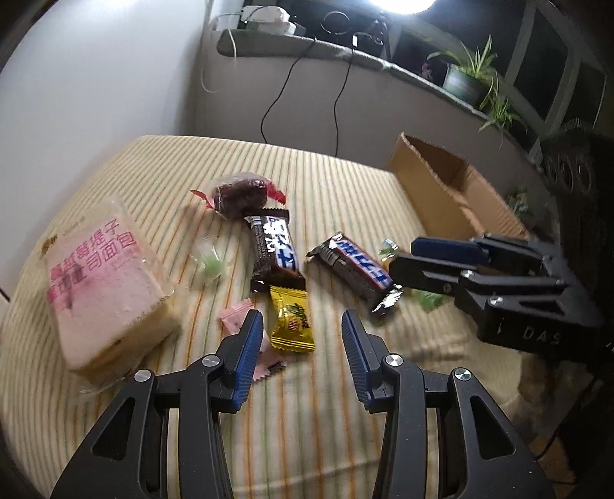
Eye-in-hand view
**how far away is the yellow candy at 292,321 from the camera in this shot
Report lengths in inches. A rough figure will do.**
Roughly 5 inches

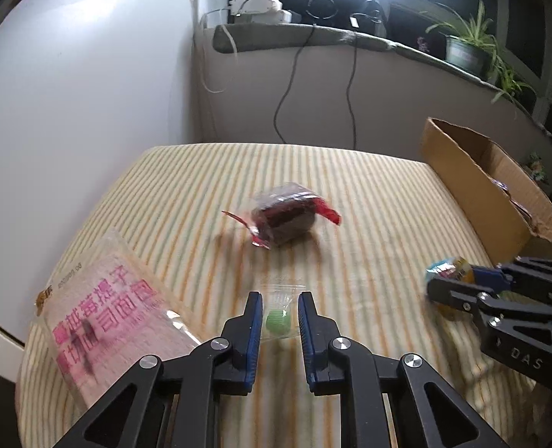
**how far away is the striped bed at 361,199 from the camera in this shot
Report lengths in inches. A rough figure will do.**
Roughly 9 inches

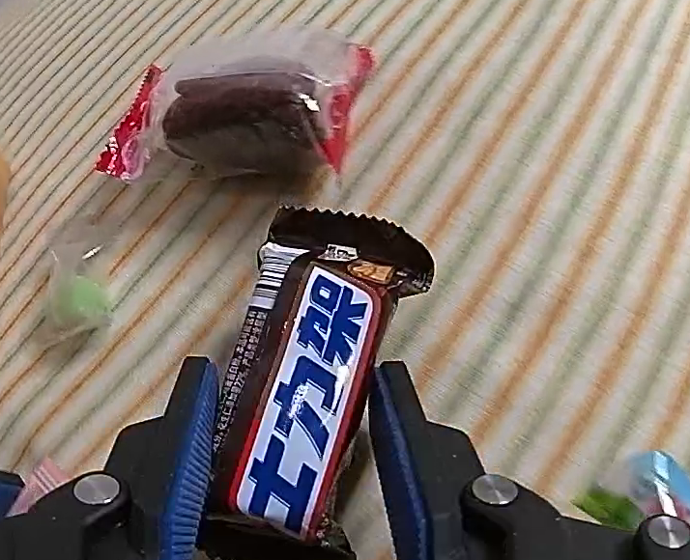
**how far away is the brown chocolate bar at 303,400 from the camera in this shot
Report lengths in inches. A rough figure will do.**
Roughly 4 inches

